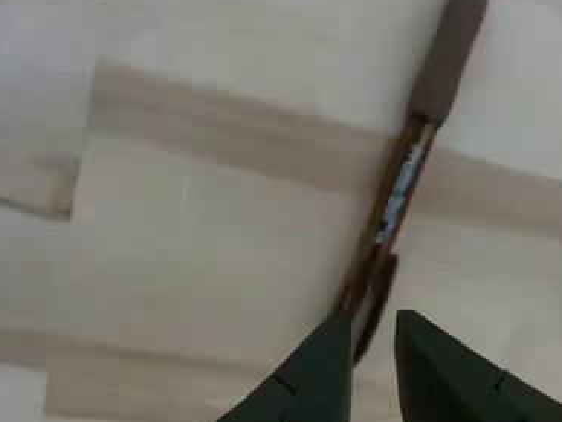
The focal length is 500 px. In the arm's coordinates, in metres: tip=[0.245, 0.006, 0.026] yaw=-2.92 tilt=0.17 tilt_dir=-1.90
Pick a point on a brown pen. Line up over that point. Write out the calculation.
Brown pen: pixel (364, 292)
Spot straight below the gripper: (363, 291)
Error right in the image: about 0.000 m
Error up in the image: about 0.000 m
Image right, in the arm's axes = (cos(yaw), sin(yaw)) = (cos(-2.92), sin(-2.92)) = (-0.976, -0.220)
Image up, in the arm's axes = (-sin(yaw), cos(yaw)) = (0.220, -0.976)
Move = error right * image right + error up * image up = 0.000 * (-0.976, -0.220) + 0.000 * (0.220, -0.976) = (0.000, 0.000) m
Target = tip + move = (0.245, 0.006) + (0.000, 0.000) = (0.245, 0.006) m
Length of the move = sqrt(0.000^2 + 0.000^2) = 0.000 m
Already lined up (within 0.02 m)? 0.000 < 0.02, so yes
